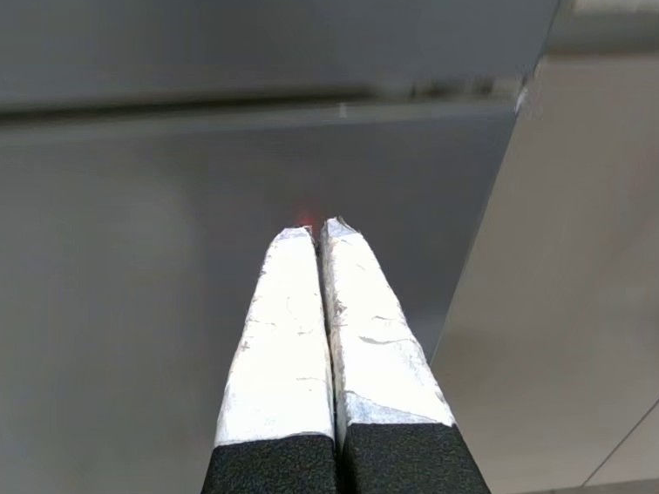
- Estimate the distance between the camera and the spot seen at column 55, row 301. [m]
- About 0.299 meters.
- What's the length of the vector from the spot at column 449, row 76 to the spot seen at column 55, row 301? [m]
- About 0.235 meters.
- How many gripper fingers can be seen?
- Two fingers
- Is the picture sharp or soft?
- The picture is rather soft, with the surfaces behind the gripper looking blurry.
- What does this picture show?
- A gripper with whitish, worn-looking fingertips and black lower parts points toward a smooth grey panel, with a paler beige-grey surface to the right.
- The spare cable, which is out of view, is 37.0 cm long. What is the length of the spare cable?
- The spare cable is 37.0 cm long.
